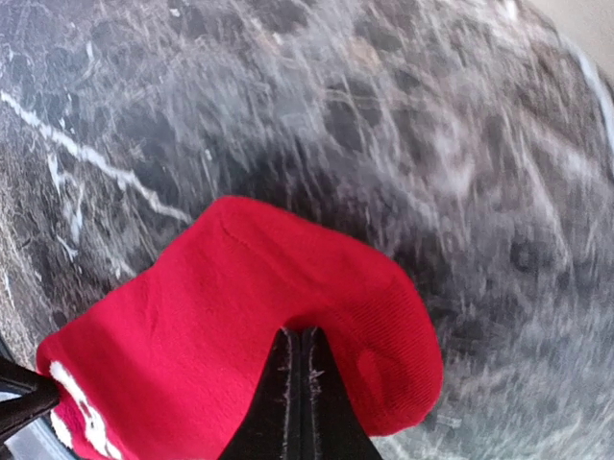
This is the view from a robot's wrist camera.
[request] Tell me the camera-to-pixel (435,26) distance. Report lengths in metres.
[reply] 0.065
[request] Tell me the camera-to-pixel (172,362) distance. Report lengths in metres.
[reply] 0.104
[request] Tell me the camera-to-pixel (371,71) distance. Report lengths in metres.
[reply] 0.073
